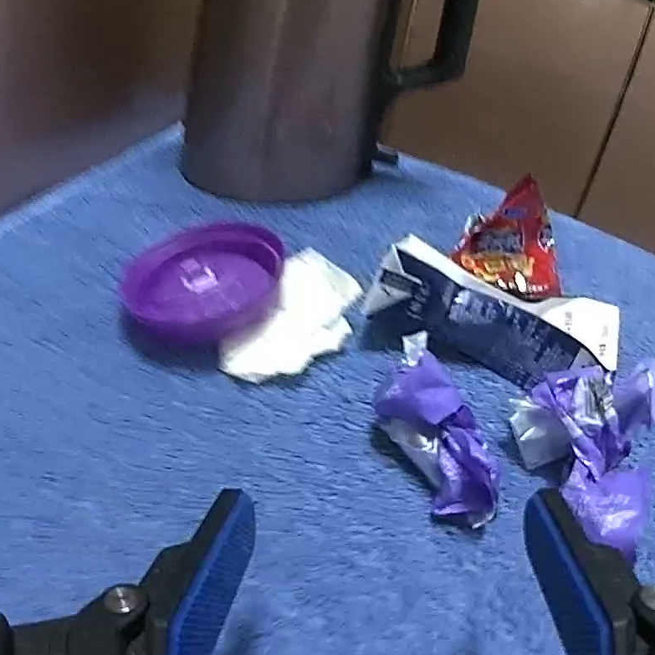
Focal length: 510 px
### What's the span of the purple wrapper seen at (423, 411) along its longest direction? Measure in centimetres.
It's about 6.6 cm long.

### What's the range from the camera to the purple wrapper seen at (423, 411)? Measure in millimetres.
The depth is 190 mm.

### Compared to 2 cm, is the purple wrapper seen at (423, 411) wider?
Yes.

